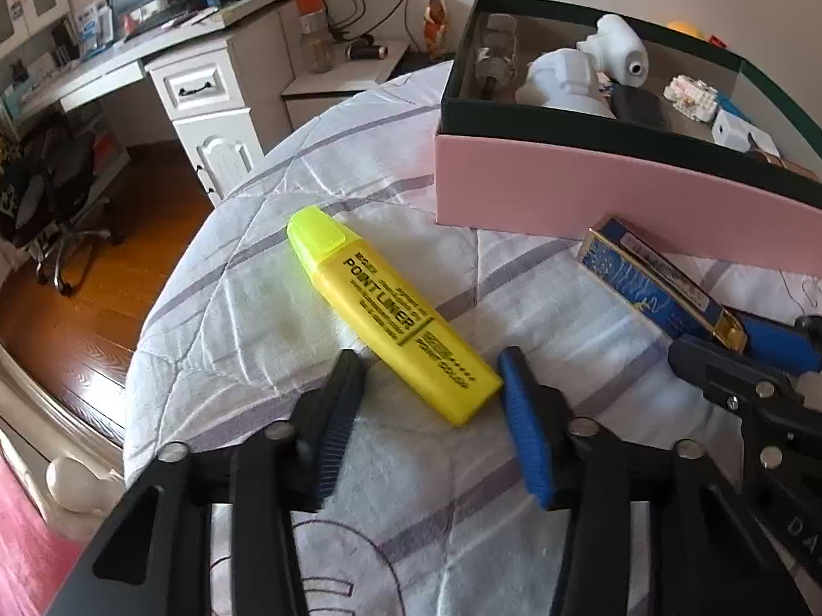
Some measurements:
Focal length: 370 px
how far away is the green-rimmed shallow box at pixel x=514, y=167 from the yellow highlighter at pixel x=367, y=292
(Unit: cm)
6.9 cm.
What's the minimum gripper opening that fits around the yellow highlighter in cm?
2.4 cm.
